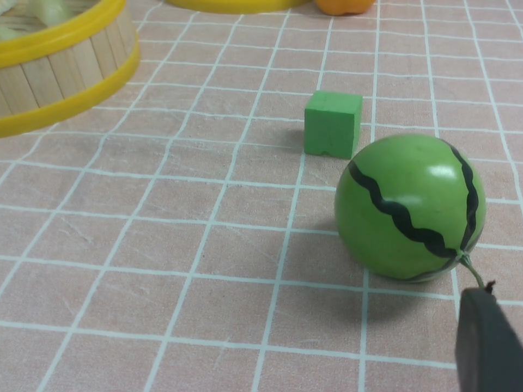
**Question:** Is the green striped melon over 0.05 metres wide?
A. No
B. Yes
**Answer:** B.

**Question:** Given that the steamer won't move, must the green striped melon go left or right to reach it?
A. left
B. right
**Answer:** A.

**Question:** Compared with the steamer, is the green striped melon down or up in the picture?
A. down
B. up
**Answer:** A.

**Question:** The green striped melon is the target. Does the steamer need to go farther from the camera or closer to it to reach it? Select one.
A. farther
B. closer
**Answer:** B.

